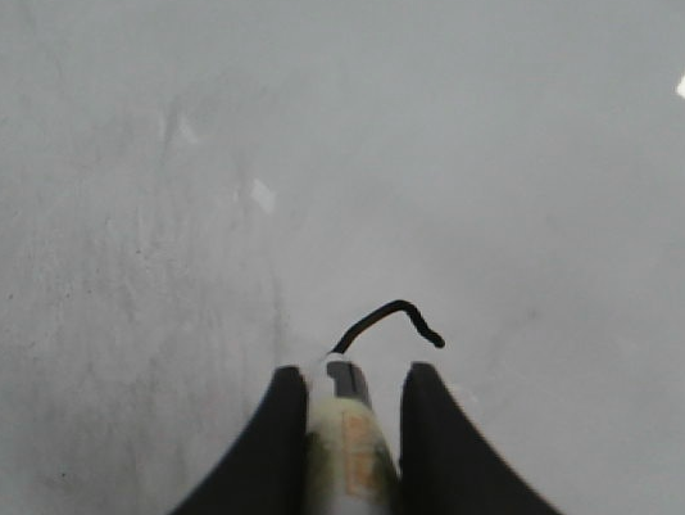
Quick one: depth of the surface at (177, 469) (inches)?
8 in.

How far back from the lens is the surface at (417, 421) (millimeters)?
91 mm.

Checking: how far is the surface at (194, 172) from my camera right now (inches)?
8 in.

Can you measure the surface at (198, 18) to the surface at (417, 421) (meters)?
0.17 m.

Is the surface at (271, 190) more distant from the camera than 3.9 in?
Yes.

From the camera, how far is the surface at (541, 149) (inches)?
7 in.

